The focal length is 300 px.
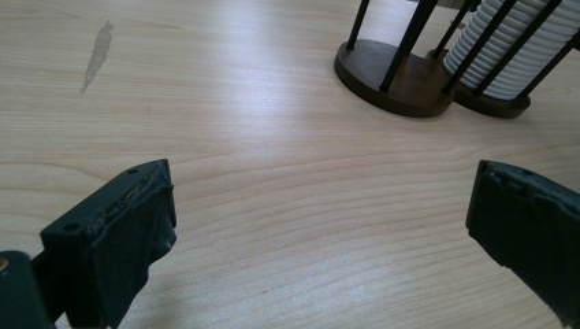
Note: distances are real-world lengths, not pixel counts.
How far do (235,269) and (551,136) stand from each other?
0.310 meters

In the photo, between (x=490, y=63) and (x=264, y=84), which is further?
(x=490, y=63)

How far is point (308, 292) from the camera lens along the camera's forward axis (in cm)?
12.0

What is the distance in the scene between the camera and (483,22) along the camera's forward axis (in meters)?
0.249

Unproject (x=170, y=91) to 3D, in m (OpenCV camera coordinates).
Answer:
(-0.075, -0.046, 0.186)

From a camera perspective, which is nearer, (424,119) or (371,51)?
(424,119)

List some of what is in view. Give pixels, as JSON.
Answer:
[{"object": "black rods", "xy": [411, 41]}]

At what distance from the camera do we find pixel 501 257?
0.261ft

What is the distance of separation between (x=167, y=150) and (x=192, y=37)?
0.129m

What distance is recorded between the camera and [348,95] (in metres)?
0.234

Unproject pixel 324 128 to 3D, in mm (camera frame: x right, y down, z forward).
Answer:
(23, -24, 197)

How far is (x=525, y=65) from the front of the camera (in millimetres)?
244

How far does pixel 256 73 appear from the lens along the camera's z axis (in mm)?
224

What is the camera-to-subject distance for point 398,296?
0.128 meters

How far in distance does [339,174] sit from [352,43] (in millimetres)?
149

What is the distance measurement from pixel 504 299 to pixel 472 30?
0.747ft

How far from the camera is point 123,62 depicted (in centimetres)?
19.6
